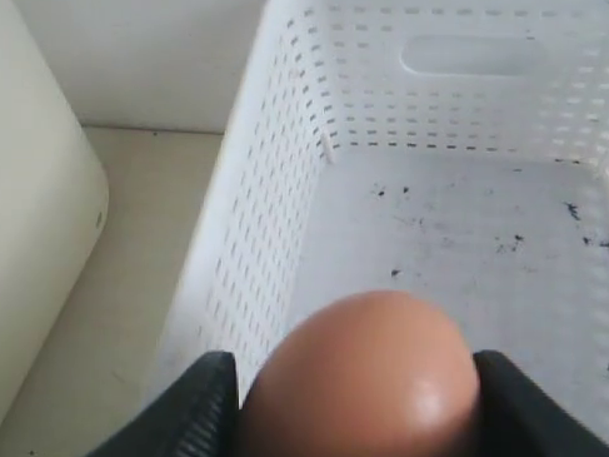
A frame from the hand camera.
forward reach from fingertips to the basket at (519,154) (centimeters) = 16.3
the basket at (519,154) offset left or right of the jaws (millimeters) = right: 75
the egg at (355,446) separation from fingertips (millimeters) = 30
